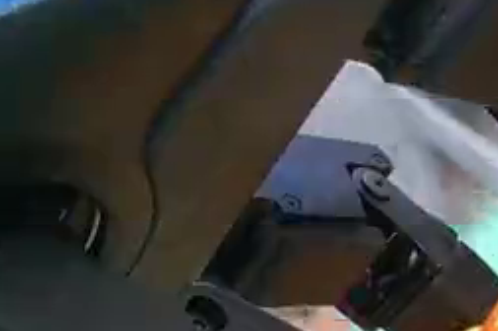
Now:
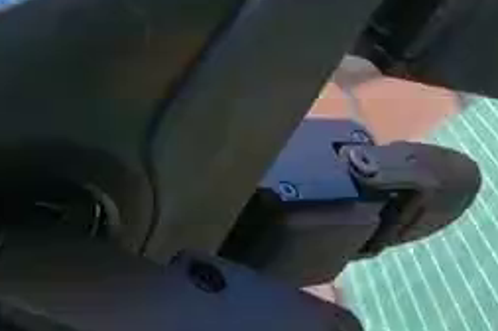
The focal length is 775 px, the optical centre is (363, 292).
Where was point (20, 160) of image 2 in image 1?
on the gripper
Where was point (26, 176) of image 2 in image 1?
on the gripper
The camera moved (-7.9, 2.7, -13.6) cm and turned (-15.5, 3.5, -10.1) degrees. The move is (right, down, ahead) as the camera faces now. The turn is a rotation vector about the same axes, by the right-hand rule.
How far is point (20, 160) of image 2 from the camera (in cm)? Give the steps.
In image 1: it moves with the camera, so can't triangulate
Depth: about 6.2 cm
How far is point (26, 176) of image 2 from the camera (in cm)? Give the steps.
In image 1: it moves with the camera, so can't triangulate
Depth: about 6.4 cm
